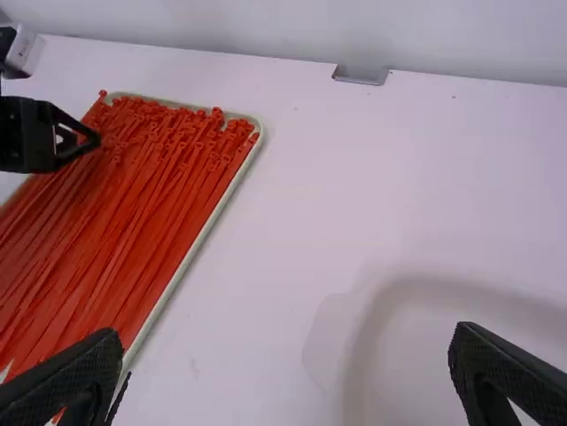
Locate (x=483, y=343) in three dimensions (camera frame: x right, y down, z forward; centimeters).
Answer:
(4.6, 2.9, 7.9)

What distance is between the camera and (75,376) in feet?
0.246

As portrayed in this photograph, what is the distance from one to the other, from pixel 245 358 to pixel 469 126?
0.995 feet

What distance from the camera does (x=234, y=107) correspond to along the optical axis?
1.408 feet

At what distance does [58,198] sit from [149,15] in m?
0.321

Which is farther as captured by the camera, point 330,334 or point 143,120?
point 143,120

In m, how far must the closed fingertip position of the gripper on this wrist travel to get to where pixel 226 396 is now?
0.196

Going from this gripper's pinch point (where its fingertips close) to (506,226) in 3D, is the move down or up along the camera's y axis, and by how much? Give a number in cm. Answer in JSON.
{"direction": "up", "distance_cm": 2.7}

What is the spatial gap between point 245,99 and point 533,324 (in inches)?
14.50

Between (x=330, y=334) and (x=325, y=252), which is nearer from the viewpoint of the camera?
(x=330, y=334)

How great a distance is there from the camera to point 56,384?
6.9 cm

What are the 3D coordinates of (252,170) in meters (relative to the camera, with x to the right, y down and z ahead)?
(-0.035, -0.049, 0.369)

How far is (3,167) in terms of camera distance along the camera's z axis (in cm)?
30.7

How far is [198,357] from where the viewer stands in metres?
0.278

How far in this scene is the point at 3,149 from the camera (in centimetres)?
30.1

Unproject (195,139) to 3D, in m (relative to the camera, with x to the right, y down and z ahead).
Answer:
(-0.100, -0.087, 0.390)

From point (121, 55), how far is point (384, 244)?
51.1 cm

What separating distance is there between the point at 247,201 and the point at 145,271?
0.116 meters

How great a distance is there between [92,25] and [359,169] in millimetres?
563

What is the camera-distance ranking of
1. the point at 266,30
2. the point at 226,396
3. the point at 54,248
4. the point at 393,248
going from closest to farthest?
the point at 226,396
the point at 393,248
the point at 54,248
the point at 266,30

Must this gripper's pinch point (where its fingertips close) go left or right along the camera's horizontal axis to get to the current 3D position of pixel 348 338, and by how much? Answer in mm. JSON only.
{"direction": "right", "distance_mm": 48}

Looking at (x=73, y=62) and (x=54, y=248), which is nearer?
(x=54, y=248)

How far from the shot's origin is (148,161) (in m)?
0.389

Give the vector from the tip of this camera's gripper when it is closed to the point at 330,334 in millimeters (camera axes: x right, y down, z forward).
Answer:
(35, 55, 172)

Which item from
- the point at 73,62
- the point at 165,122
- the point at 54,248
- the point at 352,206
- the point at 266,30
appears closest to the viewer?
the point at 352,206

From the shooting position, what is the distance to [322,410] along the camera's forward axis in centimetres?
24.1

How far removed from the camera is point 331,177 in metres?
0.345
